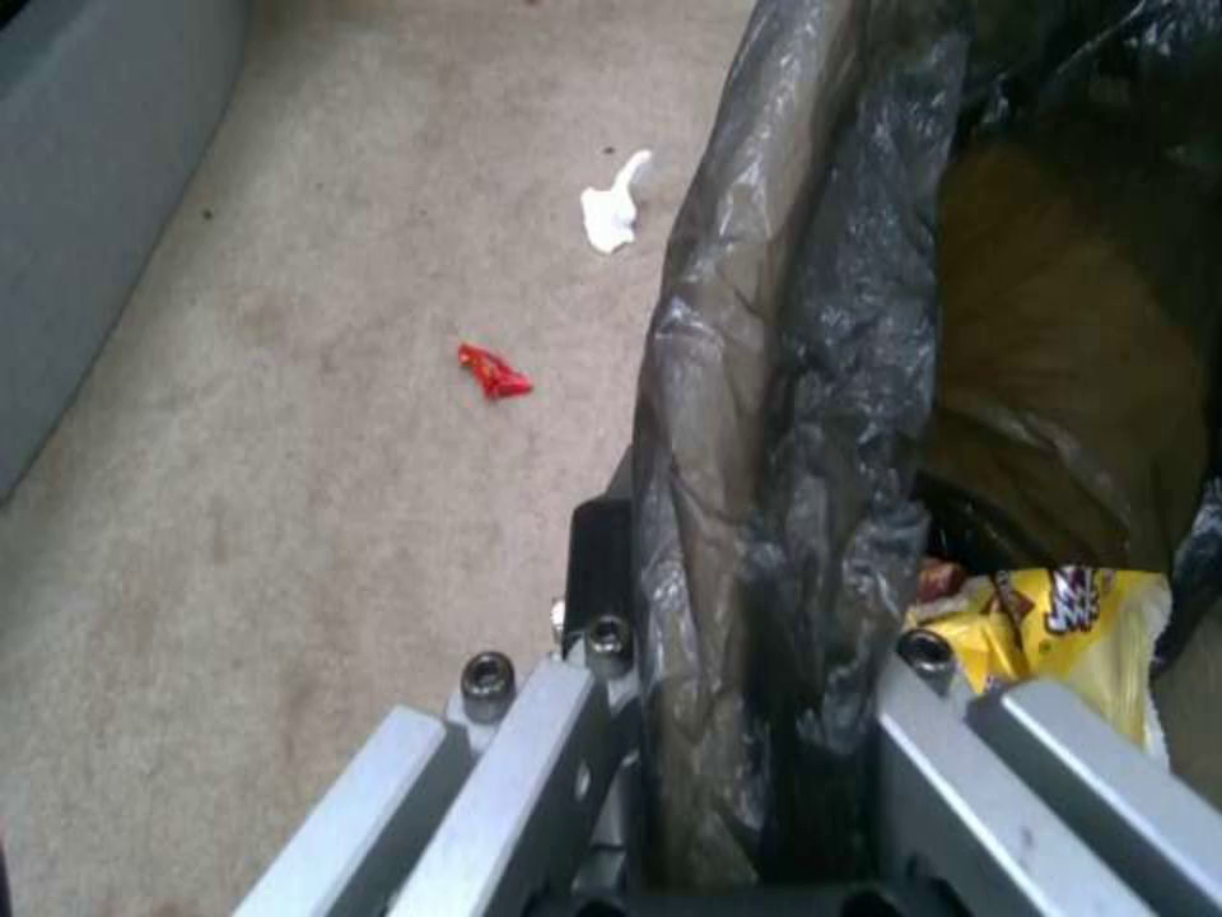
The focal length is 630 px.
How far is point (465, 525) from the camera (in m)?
0.582
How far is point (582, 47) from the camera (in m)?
0.977
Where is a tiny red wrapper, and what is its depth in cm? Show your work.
Location: (493, 373)
Endpoints: (457, 350), (520, 397)
Apparent span = sqrt((520 - 457)**2 + (397 - 350)**2) = 79 px
Physical span ~ 8.1 cm
Depth = focal length * physical span / apparent span = 630 * 8.1 / 79 = 64.6 cm
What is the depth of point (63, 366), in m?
0.587
